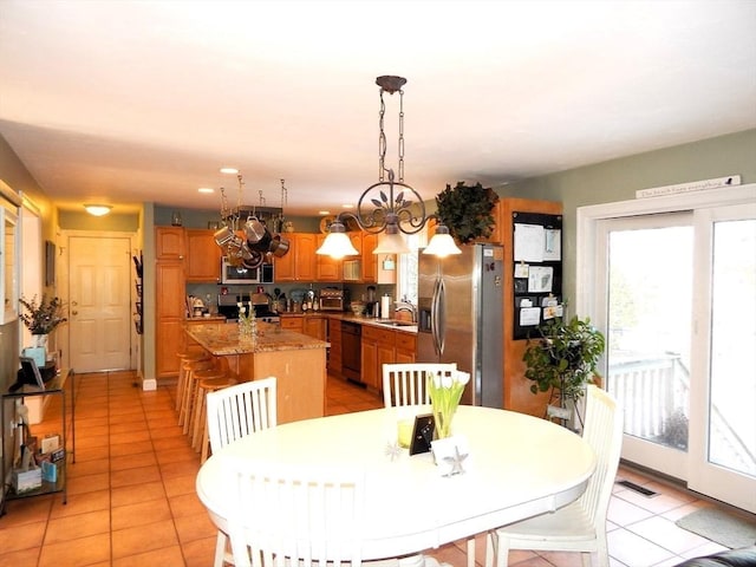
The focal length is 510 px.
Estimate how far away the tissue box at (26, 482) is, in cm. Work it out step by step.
Opposite edges: (14, 480), (42, 480)
Real size: about 18.0 cm
Apparent size = 42 - 14 = 28 px
Depth = focal length * real size / apparent size = 510 * 18.0 / 28 = 327.9 cm
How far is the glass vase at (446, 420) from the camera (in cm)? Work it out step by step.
Opposite edges: (442, 408), (442, 439)
Real size: about 12.2 cm
Apparent size = 439 - 408 = 31 px
Depth = focal length * real size / apparent size = 510 * 12.2 / 31 = 200.7 cm
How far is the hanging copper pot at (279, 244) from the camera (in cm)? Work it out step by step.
Opposite edges: (279, 234), (279, 258)
Real size: about 22.4 cm
Apparent size = 258 - 234 = 24 px
Depth = focal length * real size / apparent size = 510 * 22.4 / 24 = 476.0 cm
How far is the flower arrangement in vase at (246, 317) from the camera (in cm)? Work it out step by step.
Opposite edges: (249, 300), (252, 339)
Real size: about 36.9 cm
Apparent size = sqrt((252 - 249)^2 + (339 - 300)^2) = 39 px
Depth = focal length * real size / apparent size = 510 * 36.9 / 39 = 482.5 cm
